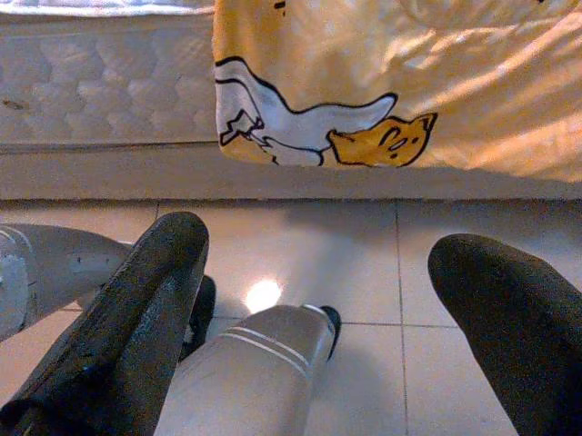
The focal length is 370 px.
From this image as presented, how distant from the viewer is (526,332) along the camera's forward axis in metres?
0.070

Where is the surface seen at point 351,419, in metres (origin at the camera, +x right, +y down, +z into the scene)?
(0.108, 0.360, 0.647)

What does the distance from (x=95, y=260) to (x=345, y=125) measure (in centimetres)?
32.7

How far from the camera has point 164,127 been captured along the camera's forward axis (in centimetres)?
53.9

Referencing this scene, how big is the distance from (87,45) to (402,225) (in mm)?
610

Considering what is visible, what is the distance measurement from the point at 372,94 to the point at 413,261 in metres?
0.442

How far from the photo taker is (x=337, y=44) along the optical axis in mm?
327

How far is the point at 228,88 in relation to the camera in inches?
16.70

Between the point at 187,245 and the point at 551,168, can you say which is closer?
the point at 187,245

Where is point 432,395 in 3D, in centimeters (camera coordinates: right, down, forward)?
(25.1, 31.7, 64.5)

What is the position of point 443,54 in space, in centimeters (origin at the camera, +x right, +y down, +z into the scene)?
(15.5, -16.4, 36.8)

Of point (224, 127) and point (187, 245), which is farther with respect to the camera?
point (224, 127)

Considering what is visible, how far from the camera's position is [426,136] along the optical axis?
47.3 centimetres

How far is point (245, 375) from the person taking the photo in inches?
7.21

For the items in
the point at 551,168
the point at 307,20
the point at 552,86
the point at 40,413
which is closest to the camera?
the point at 40,413

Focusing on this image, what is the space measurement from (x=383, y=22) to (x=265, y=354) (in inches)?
11.53

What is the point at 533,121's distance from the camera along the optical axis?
425mm

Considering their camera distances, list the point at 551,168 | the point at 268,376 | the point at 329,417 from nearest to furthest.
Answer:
the point at 268,376 < the point at 551,168 < the point at 329,417

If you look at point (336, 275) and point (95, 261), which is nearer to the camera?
point (95, 261)

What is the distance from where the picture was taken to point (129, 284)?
68 millimetres

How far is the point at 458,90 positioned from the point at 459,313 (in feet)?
1.256

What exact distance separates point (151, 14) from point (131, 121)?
196 mm

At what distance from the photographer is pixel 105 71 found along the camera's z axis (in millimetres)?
442
